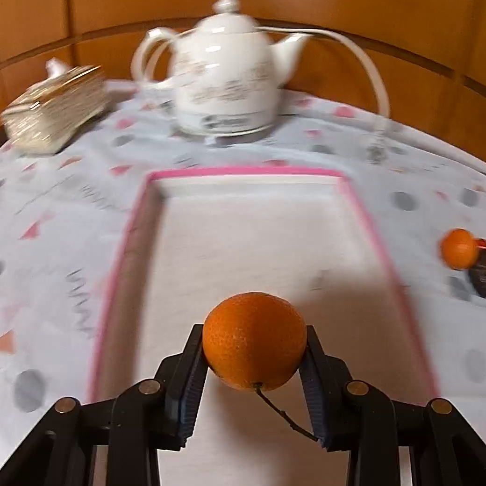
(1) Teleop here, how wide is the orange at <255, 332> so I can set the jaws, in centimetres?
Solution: About 3.6 cm.
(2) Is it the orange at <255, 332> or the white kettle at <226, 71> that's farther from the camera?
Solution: The white kettle.
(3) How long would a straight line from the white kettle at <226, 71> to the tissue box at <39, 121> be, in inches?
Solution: About 10.8 in.
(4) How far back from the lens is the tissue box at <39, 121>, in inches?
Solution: About 11.5 in.
